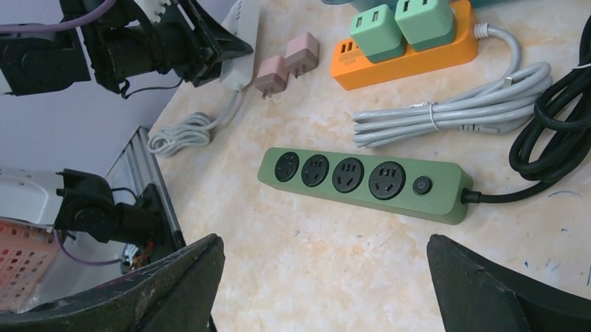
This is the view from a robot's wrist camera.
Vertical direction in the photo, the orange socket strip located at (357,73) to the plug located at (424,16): up.
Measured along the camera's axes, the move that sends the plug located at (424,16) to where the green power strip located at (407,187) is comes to 1.3 cm left, 14.3 cm down and 0.9 cm forward.
